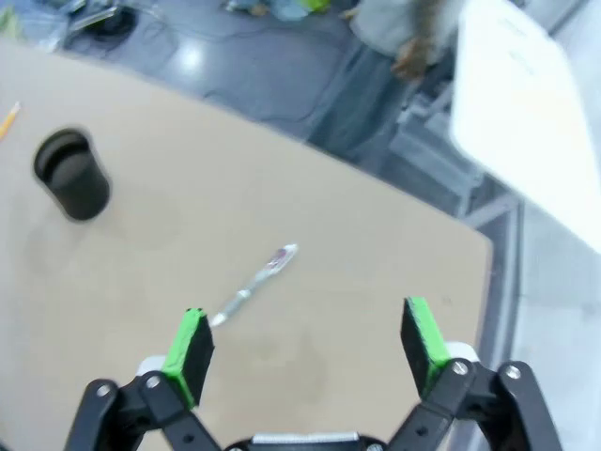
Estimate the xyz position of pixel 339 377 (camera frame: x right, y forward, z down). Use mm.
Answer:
(49, 405, 185)

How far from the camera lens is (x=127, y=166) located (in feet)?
1.423

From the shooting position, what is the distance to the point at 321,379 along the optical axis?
1.310 ft

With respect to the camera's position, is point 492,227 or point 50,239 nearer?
point 50,239

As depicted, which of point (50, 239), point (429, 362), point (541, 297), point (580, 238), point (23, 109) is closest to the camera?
point (429, 362)

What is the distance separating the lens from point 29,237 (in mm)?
364

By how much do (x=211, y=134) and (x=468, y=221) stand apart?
78.5 centimetres

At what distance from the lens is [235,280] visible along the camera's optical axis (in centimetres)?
41.9

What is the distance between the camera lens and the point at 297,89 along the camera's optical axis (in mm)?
1730

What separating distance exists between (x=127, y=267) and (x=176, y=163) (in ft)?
0.523

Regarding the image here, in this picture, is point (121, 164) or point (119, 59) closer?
point (121, 164)

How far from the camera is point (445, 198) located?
5.678 feet

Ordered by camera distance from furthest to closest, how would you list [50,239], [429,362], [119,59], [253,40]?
1. [253,40]
2. [119,59]
3. [50,239]
4. [429,362]

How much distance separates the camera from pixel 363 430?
1.263ft

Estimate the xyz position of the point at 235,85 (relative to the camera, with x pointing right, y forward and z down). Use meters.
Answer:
(-0.343, 1.639, -0.764)

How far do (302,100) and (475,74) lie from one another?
111.8 centimetres

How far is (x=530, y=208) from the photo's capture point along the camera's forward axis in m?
1.794

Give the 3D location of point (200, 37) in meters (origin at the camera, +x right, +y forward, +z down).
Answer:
(-0.593, 1.720, -1.148)

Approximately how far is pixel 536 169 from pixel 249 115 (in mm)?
1305

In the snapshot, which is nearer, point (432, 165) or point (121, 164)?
point (121, 164)

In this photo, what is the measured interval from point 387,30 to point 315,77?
3.597ft

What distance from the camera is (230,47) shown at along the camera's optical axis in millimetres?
1732

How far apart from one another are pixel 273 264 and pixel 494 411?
1.201 ft
